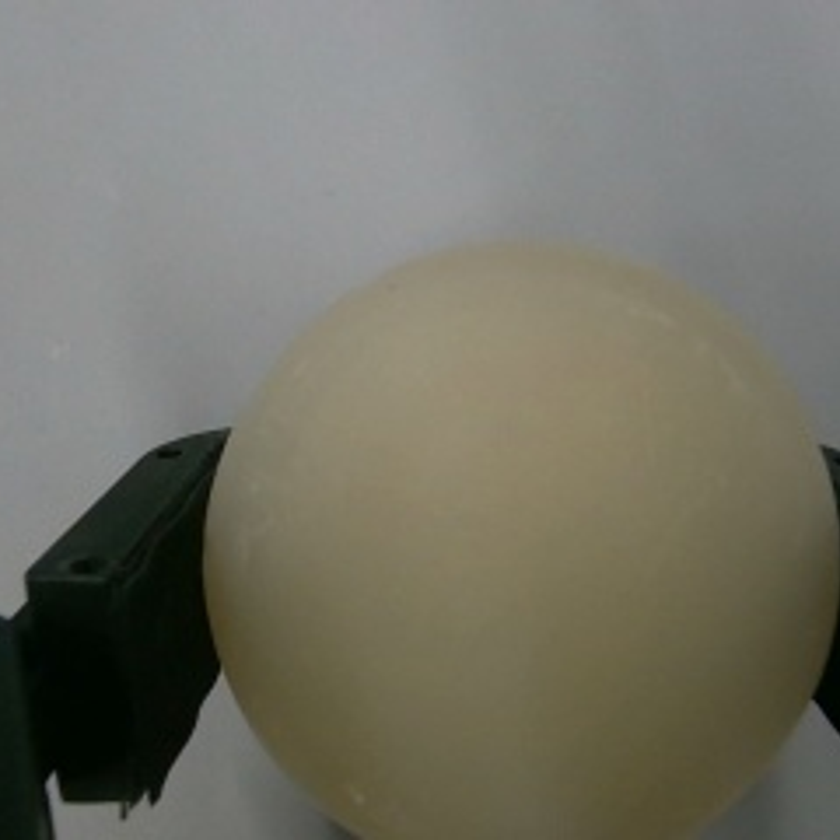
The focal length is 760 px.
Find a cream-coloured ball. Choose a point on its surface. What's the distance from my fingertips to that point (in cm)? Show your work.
Where the fingertips would meet: at (478, 463), depth ≈ 11.2 cm
Cream-coloured ball: at (526, 565), depth ≈ 5.9 cm
Forward = object depth - fingertip depth = 5.9 - 11.2 = -5.3 cm
Right of the fingertips ≈ 0.0 cm
Down from the fingertips ≈ 0.5 cm
Straight-line distance = √(forward² + right² + down²) = √((-5.3)² + 0.0² + 0.5²) = 5.3 cm
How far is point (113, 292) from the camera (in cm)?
11.1
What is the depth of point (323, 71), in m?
0.11
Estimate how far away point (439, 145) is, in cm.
11.0
